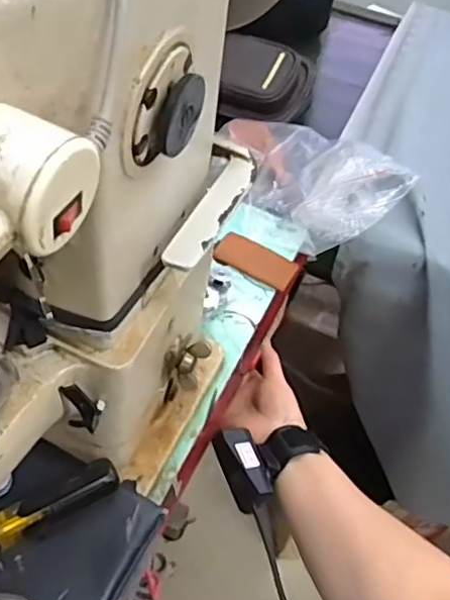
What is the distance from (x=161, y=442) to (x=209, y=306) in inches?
5.53

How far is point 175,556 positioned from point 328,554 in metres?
0.775

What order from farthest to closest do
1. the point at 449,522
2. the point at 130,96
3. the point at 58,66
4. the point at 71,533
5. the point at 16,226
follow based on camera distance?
the point at 449,522
the point at 71,533
the point at 130,96
the point at 58,66
the point at 16,226

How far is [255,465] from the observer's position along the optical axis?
0.530 metres

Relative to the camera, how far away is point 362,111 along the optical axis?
0.809 metres

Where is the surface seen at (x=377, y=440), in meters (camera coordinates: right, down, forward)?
(0.226, 0.211, 0.936)

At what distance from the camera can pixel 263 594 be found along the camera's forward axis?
1.145 m

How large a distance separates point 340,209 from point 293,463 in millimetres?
270

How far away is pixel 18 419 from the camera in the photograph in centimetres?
32.1

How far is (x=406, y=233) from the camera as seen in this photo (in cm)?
66.3

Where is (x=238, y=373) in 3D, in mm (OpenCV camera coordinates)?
(11, 66, 554)

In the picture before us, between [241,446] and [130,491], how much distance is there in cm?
13.1

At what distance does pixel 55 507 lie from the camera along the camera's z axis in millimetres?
404

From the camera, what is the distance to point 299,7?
983mm

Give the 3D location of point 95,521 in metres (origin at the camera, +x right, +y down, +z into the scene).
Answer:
(-0.091, 0.154, 0.419)

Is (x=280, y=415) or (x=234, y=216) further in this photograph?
(x=234, y=216)

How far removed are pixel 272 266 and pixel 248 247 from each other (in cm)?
3.1

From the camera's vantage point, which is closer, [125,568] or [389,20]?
[125,568]

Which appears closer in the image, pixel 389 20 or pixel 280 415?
pixel 280 415

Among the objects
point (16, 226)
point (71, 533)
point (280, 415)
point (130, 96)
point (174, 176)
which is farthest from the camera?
point (280, 415)

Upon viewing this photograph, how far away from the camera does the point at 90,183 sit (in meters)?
0.186

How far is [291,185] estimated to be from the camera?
700 millimetres

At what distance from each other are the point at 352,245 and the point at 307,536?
30.8cm
